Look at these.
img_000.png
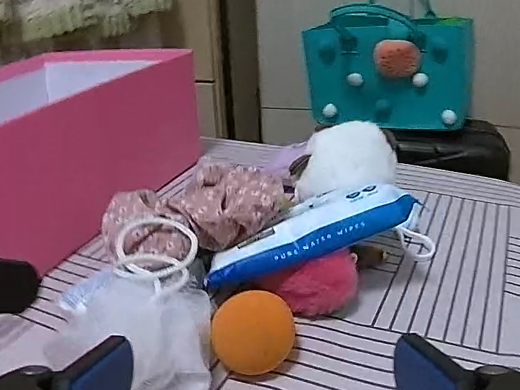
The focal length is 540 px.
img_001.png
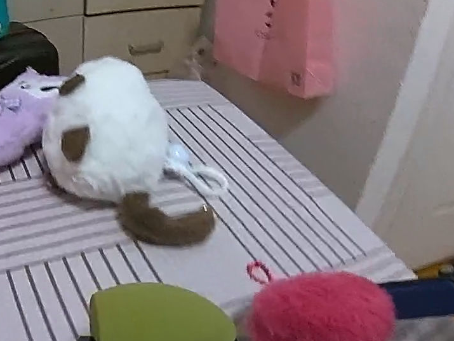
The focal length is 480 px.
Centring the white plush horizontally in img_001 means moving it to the right.
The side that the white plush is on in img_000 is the right.
